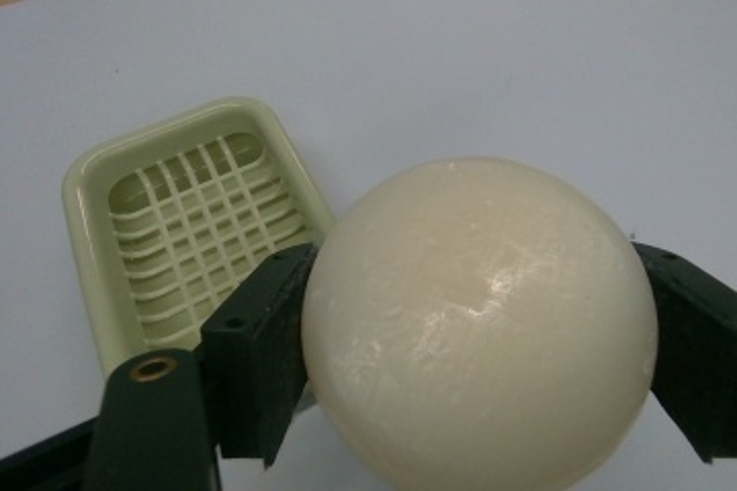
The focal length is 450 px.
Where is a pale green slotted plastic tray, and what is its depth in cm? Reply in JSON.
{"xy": [187, 219], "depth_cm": 17.7}
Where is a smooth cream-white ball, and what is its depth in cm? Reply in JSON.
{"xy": [480, 328], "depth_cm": 6.9}
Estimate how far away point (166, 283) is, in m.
0.165
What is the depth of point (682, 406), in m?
0.078
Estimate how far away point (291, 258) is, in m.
0.089
